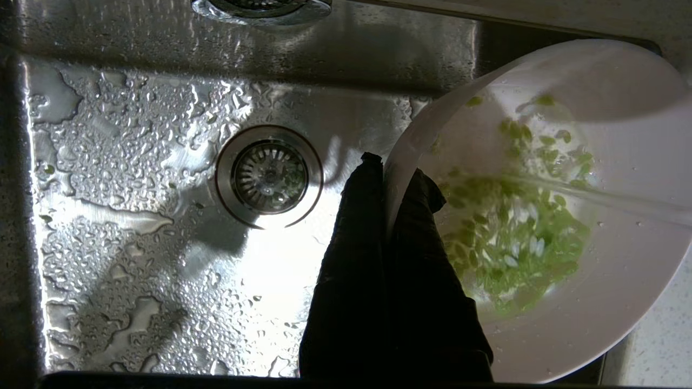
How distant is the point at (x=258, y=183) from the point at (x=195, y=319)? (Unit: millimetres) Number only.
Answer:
178
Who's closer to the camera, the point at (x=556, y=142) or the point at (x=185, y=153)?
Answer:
point at (x=556, y=142)
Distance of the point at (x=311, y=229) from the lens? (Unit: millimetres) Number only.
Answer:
416
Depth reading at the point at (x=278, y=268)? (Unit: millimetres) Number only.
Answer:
418
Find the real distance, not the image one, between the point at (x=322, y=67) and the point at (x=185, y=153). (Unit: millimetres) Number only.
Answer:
174
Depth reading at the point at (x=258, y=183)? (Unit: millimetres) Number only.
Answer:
399
